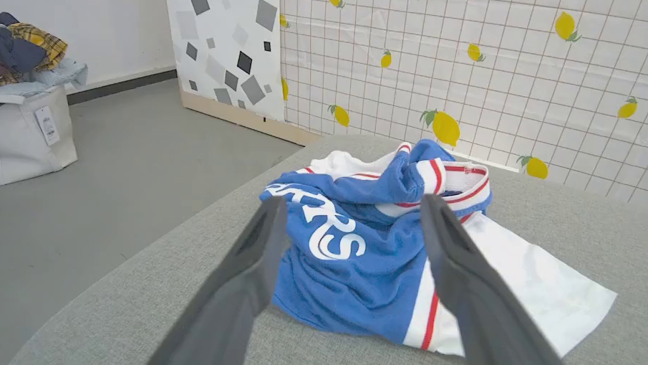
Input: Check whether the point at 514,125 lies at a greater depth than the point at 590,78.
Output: Yes
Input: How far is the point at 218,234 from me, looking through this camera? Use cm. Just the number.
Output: 34.6
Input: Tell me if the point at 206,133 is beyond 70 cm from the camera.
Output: Yes
